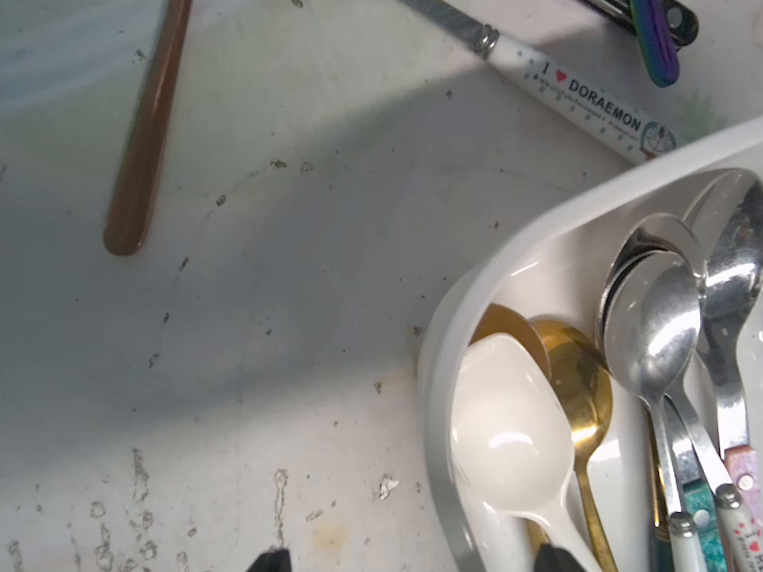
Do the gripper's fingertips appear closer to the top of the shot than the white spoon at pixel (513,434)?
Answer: no
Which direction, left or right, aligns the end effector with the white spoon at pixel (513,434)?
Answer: right
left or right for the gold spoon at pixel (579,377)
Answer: right
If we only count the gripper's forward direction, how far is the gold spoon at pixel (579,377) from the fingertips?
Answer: approximately 0.066 m
